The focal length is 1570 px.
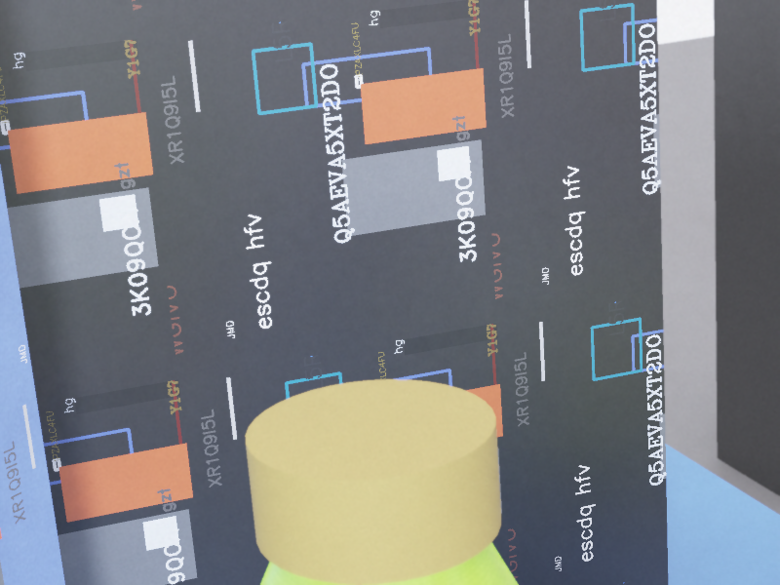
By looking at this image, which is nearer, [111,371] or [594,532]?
[111,371]

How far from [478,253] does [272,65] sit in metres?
0.070

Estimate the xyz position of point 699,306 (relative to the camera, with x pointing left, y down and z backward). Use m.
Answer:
(-0.553, 0.025, -2.796)

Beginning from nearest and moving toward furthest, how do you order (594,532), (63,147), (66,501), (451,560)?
(451,560) < (63,147) < (66,501) < (594,532)

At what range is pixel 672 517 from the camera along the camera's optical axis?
482mm

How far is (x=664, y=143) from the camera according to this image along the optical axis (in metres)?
3.986

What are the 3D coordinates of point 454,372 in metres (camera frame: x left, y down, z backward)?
(-0.016, 0.020, -0.389)

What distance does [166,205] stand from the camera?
0.354 m

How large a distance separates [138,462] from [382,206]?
0.084 meters

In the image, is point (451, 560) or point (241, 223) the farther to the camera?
point (241, 223)

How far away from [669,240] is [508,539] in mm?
2840

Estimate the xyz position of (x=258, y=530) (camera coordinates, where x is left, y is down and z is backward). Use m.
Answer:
(0.016, 0.028, -0.185)

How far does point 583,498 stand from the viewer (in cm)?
41.0

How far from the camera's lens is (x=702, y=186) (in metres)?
3.566

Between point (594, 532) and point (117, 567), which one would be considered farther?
point (594, 532)

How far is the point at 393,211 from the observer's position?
14.63 inches

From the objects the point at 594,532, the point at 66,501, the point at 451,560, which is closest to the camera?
the point at 451,560

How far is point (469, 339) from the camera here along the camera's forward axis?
387 mm

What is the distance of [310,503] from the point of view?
17.6cm

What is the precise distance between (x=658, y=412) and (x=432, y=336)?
6.9cm

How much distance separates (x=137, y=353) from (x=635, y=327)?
127mm

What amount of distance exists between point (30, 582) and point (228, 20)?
130mm

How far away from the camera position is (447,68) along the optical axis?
366 mm
